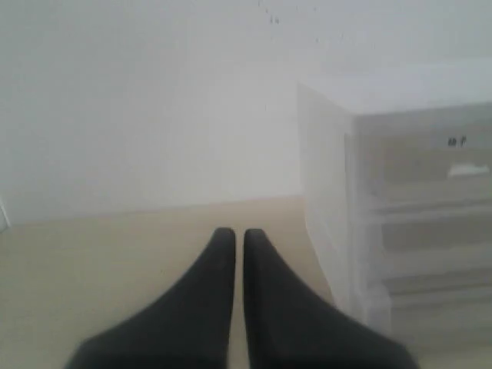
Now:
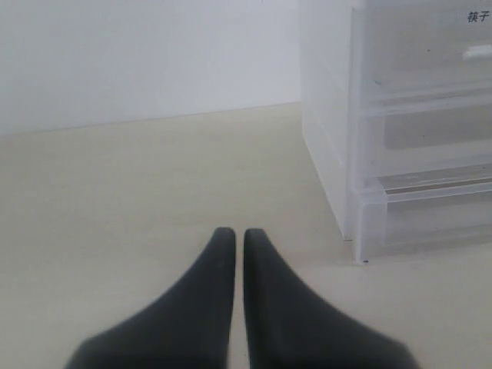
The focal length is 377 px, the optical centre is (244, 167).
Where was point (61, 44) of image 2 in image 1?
[83, 142]
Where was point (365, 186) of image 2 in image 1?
[368, 288]
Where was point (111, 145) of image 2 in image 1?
[120, 236]
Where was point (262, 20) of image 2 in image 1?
[266, 122]
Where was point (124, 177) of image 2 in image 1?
[132, 269]
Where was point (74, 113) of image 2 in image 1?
[88, 204]
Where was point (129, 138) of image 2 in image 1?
[138, 229]
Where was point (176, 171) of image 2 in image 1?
[183, 263]
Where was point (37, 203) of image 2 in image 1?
[45, 296]
